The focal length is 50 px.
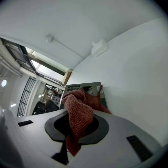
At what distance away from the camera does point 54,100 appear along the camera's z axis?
307.9 centimetres

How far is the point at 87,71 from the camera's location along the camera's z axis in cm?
35.1

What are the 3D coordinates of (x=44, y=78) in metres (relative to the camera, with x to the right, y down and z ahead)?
(-2.808, -0.369, 2.902)

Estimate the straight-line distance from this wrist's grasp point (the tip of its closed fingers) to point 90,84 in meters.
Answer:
0.078

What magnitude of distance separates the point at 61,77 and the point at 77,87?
2760mm

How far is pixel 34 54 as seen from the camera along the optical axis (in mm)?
1020

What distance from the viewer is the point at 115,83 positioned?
153mm

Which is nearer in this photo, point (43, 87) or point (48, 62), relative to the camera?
point (48, 62)

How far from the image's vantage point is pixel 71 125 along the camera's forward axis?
0.196 feet

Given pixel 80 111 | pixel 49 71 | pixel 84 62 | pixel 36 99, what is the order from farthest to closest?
1. pixel 36 99
2. pixel 49 71
3. pixel 84 62
4. pixel 80 111

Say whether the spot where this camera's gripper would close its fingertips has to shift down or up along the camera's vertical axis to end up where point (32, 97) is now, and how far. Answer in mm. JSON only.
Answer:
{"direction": "down", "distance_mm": 1032}

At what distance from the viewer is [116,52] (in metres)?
0.192

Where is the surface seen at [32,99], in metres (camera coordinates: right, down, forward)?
(-4.152, 1.250, 2.714)

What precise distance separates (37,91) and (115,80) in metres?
4.901

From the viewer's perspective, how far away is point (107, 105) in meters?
0.142

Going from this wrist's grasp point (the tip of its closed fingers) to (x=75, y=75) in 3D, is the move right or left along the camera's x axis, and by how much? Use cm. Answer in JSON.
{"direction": "left", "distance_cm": 6.5}

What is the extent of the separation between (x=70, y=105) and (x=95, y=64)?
287 mm

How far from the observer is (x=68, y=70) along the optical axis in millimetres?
842

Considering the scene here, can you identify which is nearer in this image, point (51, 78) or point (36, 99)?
point (51, 78)

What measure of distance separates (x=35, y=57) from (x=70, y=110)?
2056 mm

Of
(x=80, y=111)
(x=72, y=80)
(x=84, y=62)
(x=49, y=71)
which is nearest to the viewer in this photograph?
(x=80, y=111)

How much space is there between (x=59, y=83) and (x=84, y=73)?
10.963ft

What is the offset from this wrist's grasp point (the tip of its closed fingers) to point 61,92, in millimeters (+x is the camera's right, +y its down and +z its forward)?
(-1596, 577, 3186)

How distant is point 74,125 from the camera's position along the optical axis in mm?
59

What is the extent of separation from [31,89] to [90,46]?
16.297 ft

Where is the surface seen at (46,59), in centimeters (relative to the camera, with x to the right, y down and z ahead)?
(-114.2, -76.5, 120.8)

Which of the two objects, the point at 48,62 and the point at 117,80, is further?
the point at 48,62
